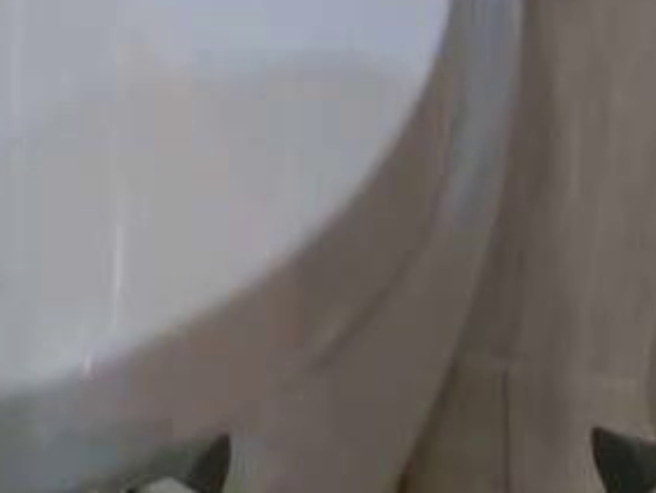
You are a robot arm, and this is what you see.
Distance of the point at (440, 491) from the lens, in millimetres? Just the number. 844
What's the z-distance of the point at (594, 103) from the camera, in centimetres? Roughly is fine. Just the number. 82
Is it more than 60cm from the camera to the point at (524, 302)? Yes
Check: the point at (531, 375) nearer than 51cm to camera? No
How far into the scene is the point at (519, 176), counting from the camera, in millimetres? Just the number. 856
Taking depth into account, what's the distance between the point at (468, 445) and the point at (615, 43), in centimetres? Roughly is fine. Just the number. 38
